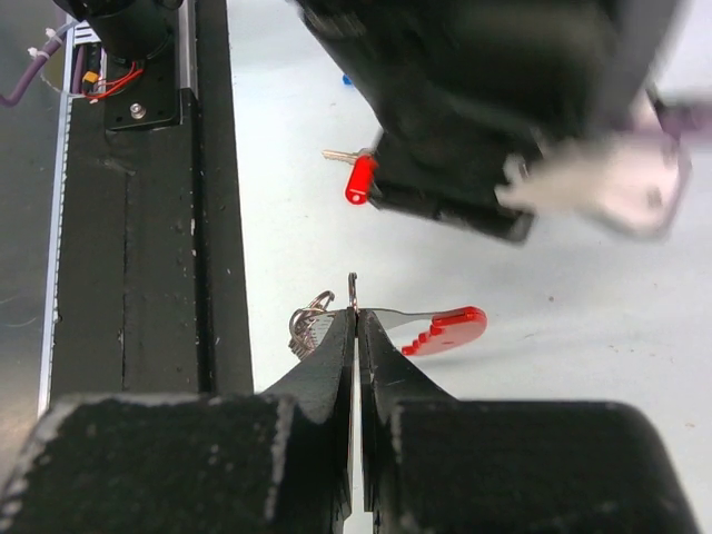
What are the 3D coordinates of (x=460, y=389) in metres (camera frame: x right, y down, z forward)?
(0.076, 0.093, 0.335)

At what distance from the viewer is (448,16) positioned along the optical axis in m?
0.126

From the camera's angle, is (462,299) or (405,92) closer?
(405,92)

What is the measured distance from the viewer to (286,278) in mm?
367

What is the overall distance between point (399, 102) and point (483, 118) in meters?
0.046

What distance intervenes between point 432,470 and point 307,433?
0.054ft

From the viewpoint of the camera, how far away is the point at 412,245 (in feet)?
1.217

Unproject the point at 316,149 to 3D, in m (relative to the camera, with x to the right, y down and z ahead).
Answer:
(-0.041, -0.111, 0.403)

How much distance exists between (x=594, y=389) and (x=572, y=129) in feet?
0.907

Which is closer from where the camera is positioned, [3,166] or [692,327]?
[692,327]

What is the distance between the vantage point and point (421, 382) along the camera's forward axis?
0.086 meters

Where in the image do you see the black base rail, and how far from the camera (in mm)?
[145,245], 376 mm

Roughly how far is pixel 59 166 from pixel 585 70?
17.84 inches

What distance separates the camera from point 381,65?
15.8 centimetres

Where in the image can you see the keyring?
[445, 329]

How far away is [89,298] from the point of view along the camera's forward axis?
36.3 cm

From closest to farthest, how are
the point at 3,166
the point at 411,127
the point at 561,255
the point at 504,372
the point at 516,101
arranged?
the point at 516,101 → the point at 411,127 → the point at 504,372 → the point at 561,255 → the point at 3,166

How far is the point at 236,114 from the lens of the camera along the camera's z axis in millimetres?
418

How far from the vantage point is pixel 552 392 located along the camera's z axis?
1.090 feet
